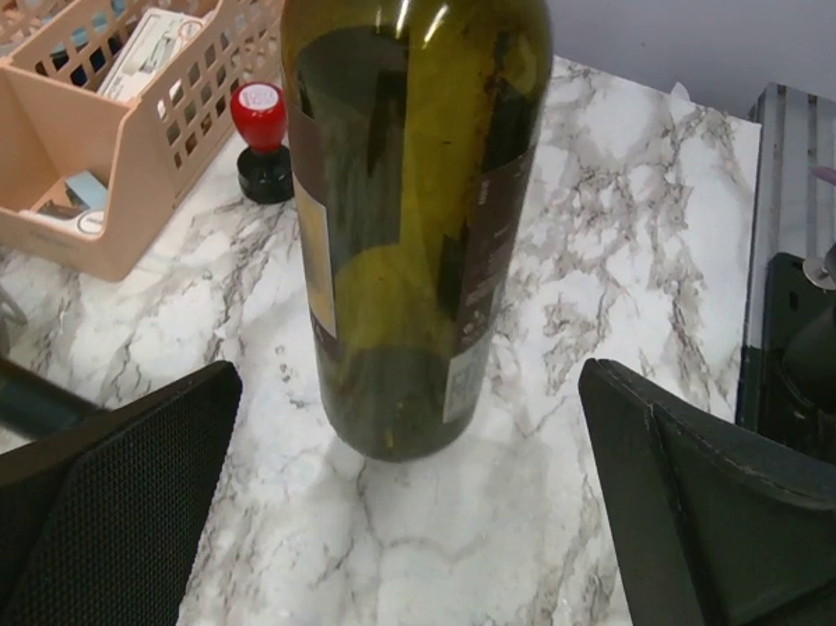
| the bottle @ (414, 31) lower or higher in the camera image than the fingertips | higher |
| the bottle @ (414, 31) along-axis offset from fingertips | 2.3 inches |
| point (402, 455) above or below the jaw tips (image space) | below |
